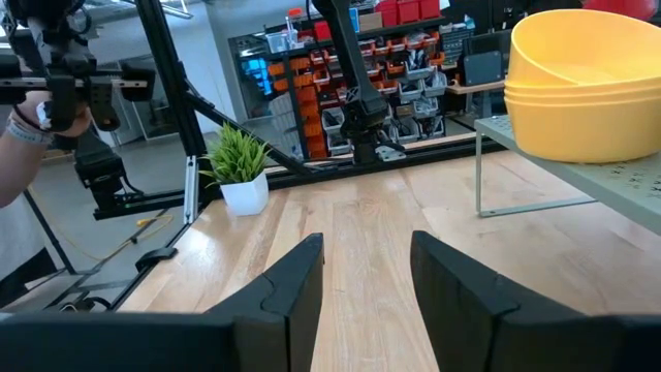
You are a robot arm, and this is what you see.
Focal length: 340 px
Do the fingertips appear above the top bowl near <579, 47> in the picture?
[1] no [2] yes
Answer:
1
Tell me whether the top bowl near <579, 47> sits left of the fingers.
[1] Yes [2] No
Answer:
2
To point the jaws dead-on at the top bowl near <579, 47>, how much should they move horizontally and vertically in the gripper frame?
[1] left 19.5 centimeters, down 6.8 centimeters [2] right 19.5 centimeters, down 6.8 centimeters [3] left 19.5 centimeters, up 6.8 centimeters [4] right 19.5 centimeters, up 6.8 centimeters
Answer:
4
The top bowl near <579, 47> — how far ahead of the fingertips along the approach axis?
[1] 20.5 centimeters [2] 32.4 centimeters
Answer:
1
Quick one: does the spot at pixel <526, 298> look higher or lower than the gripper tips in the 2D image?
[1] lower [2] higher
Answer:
1
